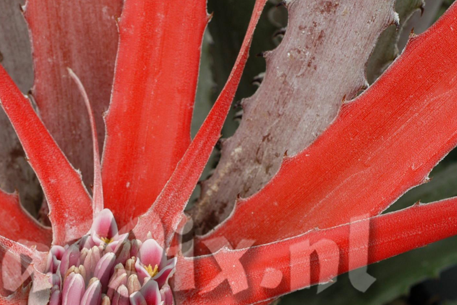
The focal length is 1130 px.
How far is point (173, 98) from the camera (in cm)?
59.7
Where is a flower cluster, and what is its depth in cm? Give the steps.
Location: (110, 279)
Edge pixels: (47, 272), (170, 286)
Size in pixels = √((170 - 47)² + (286 - 272)²) = 124 px
Physical size ≈ 5.8 cm
Depth = focal length · physical size / size in pixels = 1130 · 5.8 / 124 = 52.9 cm
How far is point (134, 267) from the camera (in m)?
0.542
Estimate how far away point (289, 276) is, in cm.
54.7
